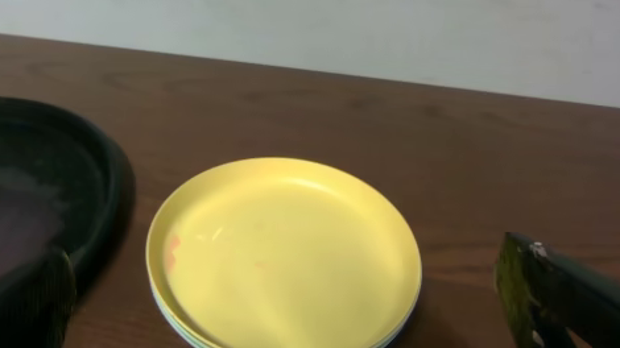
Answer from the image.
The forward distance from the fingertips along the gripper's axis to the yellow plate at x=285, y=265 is 16 cm.
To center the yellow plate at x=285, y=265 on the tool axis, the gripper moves 1 cm to the right and 15 cm down.
